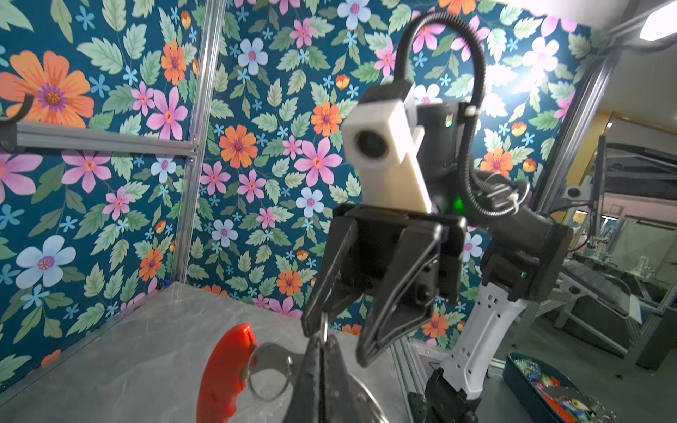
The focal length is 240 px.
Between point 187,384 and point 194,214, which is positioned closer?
point 187,384

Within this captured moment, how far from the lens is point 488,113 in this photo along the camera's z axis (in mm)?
662

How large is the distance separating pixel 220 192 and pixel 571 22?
105.8cm

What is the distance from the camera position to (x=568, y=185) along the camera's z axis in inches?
25.43

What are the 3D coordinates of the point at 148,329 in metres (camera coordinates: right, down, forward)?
(-0.417, 0.256, 0.562)

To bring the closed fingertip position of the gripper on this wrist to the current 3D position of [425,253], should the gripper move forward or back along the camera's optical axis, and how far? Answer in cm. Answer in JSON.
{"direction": "forward", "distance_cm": 4.9}

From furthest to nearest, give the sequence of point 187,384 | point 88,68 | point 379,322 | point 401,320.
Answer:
point 187,384
point 88,68
point 401,320
point 379,322

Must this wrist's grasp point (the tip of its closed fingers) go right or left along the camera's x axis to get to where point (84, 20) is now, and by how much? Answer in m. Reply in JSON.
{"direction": "left", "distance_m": 0.381}

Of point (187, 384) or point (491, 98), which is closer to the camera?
point (187, 384)

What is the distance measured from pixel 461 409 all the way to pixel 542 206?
1.877ft

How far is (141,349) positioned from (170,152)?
43.3 centimetres

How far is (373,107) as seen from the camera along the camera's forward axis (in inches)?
5.33

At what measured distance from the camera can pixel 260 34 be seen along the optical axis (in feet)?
2.185

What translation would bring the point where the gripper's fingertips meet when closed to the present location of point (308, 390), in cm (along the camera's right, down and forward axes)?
(-0.4, -0.5, -2.7)

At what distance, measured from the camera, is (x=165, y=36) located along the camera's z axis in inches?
20.98

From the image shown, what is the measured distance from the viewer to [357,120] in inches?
5.36

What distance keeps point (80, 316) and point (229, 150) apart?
19.75 inches

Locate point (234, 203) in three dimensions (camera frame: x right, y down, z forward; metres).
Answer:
(-0.289, -0.032, 0.761)

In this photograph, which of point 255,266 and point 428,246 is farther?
point 255,266

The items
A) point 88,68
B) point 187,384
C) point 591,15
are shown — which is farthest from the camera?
point 591,15

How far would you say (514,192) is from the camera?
0.264 m

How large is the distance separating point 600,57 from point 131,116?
113.5 centimetres

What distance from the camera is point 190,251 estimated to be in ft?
2.623

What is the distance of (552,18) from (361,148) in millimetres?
850

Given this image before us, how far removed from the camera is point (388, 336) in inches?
5.49

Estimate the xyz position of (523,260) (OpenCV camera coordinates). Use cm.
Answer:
(30.7, 6.7, 36.4)

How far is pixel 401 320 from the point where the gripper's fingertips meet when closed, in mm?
78
